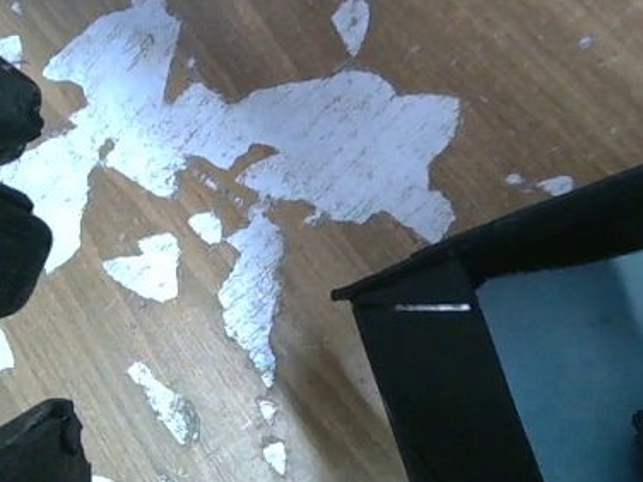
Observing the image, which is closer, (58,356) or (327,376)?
(327,376)

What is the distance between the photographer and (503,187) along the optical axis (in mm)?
110

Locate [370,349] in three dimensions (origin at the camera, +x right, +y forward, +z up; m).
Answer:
(0.007, 0.092, -0.015)

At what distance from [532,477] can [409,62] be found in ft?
0.23

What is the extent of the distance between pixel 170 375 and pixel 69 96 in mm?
63

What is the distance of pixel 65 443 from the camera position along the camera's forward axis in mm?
92

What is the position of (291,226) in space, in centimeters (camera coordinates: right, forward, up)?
(-0.5, 12.5, 0.3)

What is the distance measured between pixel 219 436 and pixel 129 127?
2.53 inches

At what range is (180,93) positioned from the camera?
5.28 inches

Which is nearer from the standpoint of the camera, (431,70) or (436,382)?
(436,382)

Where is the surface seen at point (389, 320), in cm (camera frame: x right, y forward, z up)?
(0.9, 8.9, -1.0)

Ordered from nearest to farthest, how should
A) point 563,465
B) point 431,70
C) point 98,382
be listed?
1. point 563,465
2. point 431,70
3. point 98,382

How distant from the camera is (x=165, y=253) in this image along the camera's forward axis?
0.443 ft

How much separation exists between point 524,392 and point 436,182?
0.04 meters

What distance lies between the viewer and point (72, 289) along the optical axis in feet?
0.47

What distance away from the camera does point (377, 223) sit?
11.8 centimetres

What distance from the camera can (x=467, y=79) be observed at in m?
0.11

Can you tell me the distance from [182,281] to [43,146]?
4.6cm

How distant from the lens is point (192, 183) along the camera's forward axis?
13.3 centimetres

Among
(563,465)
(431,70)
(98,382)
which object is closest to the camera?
(563,465)

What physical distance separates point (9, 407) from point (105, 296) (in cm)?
3.5

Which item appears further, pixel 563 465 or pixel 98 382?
pixel 98 382

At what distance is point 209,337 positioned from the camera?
13.1cm
